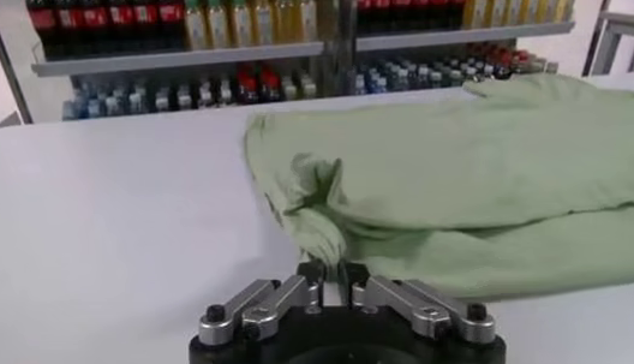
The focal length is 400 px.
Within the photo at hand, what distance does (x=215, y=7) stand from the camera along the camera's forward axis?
3.897ft

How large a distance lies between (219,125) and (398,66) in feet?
3.731

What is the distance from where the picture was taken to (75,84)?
1.434 meters

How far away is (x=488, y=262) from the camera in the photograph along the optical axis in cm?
28.4

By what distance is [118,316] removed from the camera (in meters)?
0.242

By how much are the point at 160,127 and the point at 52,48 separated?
3.000 ft

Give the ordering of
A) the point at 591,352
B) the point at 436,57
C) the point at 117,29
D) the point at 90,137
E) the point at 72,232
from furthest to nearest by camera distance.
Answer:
the point at 436,57 → the point at 117,29 → the point at 90,137 → the point at 72,232 → the point at 591,352

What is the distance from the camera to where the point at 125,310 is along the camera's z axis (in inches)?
9.66

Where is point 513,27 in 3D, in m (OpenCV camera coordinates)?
(0.712, -0.561, 1.415)

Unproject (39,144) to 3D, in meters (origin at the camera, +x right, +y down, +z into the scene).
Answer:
(-0.327, -0.044, 0.455)

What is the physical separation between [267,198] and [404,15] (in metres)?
1.210

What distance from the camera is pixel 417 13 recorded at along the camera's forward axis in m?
1.360

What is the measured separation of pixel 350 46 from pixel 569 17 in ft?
2.947

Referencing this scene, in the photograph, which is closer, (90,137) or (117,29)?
(90,137)

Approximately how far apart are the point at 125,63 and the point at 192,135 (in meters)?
0.851

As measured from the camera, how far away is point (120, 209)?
0.342 m

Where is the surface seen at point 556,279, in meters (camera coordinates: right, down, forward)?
(0.164, 0.066, 0.271)

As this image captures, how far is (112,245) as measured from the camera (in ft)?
0.984

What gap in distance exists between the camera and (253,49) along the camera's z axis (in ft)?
4.059

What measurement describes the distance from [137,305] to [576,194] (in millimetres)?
375

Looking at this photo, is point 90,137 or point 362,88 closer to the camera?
point 90,137

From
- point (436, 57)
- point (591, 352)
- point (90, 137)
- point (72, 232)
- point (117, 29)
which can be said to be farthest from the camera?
point (436, 57)

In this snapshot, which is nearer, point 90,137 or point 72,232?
point 72,232
